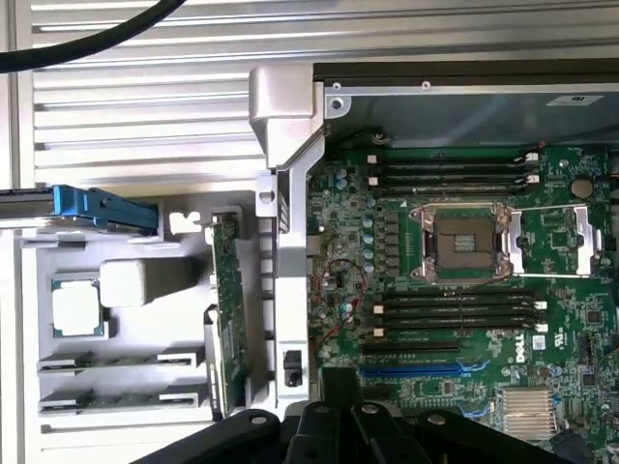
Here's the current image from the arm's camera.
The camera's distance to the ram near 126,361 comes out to 0.356 m.
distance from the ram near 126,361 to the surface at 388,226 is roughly 0.277 m
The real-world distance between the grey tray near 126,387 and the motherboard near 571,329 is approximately 0.428 m.
